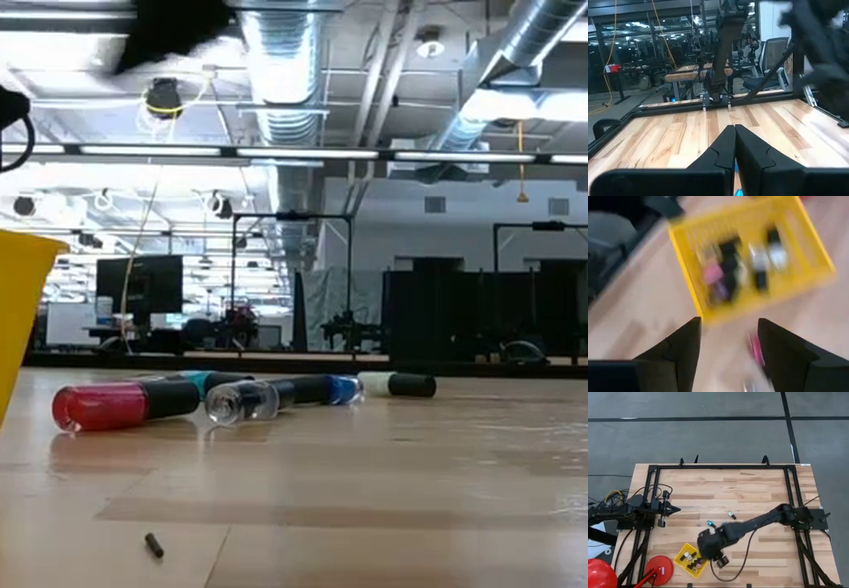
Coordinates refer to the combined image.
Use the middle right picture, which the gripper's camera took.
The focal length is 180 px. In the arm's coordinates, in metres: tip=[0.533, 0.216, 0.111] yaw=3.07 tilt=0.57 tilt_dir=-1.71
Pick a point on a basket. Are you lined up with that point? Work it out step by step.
Basket: at (811, 245)
Going straight down, the gripper lands at: (716, 328)
Offset right in the image ≈ 0.102 m
Offset up in the image ≈ 0.091 m
Image right, in the arm's axes = (cos(yaw), sin(yaw)) = (cos(3.07), sin(3.07)) = (-0.997, 0.072)
Image up, in the arm's axes = (-sin(yaw), cos(yaw)) = (-0.072, -0.997)
Move = offset right × image right + offset up × image up = 0.102 × (-0.997, 0.072) + 0.091 × (-0.072, -0.997) = (-0.108, -0.083) m
Goal = tip + move = (0.533, 0.216) + (-0.108, -0.083) = (0.425, 0.133) m
Distance to move = √((-0.108)² + (-0.083)²) = 0.136 m
Lined up (within 0.02 m)? 0.136 ≥ 0.02, so no
